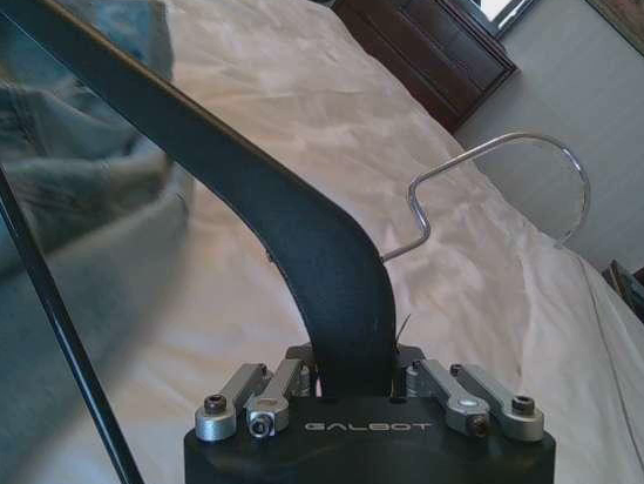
As for pixel (143, 259) and pixel (344, 195), the farther away is pixel (344, 195).
The distance from the camera to pixel (578, 46) exceeds that to pixel (106, 154) by 98.1 inches.
The distance from the camera to pixel (209, 240) is 18.9 inches.
The distance from the camera to pixel (327, 45) is 50.2 inches.
